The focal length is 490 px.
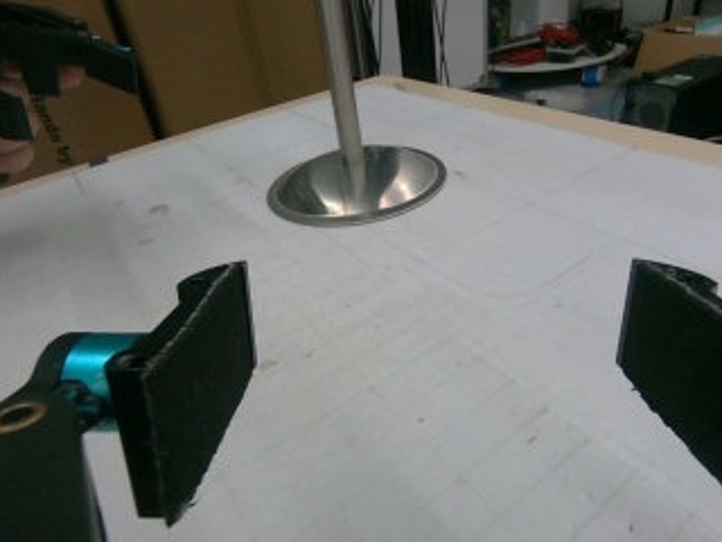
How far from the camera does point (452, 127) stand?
0.491m

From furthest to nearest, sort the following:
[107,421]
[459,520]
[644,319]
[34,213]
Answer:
1. [34,213]
2. [459,520]
3. [644,319]
4. [107,421]

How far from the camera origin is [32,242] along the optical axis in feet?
1.330

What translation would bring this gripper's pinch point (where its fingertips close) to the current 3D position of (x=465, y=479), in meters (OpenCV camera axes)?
(0.024, 0.071, 0.068)

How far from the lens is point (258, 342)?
0.260m

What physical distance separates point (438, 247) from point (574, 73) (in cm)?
308.4

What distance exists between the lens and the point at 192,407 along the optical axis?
7.5cm

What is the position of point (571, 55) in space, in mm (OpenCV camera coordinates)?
(1201, -1227, 2714)

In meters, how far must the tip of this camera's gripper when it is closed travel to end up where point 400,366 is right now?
0.126

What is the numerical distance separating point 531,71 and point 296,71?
147.7cm

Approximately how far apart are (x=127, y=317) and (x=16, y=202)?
11.31 inches

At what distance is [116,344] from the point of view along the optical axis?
7.5 centimetres

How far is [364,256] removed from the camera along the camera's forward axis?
0.316m

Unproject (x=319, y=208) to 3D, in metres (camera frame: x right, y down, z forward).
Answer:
(-0.031, -0.047, 0.371)

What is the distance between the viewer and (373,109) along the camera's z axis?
582mm

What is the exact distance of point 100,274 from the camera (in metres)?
0.347

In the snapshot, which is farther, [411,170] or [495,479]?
[411,170]

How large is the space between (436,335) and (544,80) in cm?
312.1

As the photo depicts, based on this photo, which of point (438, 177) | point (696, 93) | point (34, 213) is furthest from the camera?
point (696, 93)

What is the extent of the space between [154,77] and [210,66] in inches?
7.88

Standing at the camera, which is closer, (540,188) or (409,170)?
(540,188)

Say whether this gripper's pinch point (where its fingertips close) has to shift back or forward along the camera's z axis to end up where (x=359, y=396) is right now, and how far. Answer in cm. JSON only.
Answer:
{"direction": "forward", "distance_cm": 10.9}

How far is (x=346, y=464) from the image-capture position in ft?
0.634

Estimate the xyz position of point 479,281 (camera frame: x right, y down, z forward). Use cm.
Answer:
(6.8, 0.6, 27.7)

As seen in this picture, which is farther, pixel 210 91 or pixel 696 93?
pixel 210 91

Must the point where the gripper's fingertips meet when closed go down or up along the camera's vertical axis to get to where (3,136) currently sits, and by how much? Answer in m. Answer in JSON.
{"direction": "up", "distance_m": 0.072}

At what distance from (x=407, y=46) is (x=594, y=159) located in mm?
1153
